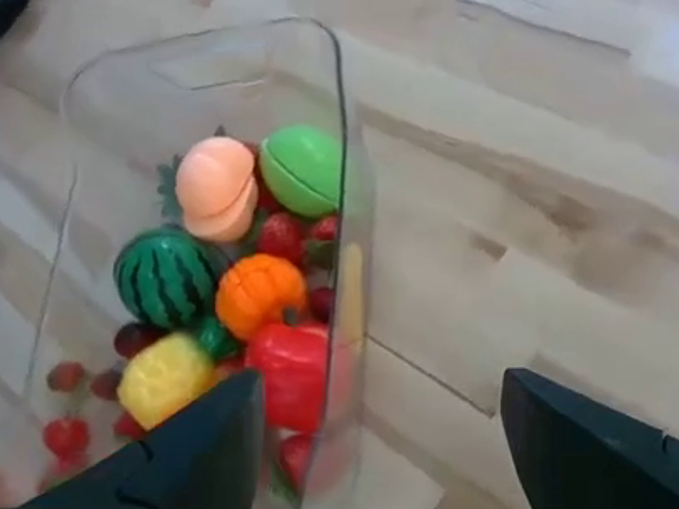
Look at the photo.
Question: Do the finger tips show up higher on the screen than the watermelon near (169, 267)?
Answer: No

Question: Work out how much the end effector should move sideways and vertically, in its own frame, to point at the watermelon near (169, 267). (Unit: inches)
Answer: 4.4 inches left and 1.5 inches down

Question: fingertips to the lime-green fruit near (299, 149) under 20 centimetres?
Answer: No

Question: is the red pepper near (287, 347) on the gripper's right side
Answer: No

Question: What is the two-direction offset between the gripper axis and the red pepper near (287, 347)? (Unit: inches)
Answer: 1.6 inches left and 2.5 inches down

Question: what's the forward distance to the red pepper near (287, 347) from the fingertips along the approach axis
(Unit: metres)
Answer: 0.151 metres

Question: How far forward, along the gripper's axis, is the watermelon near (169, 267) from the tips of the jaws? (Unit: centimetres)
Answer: 19.9 centimetres

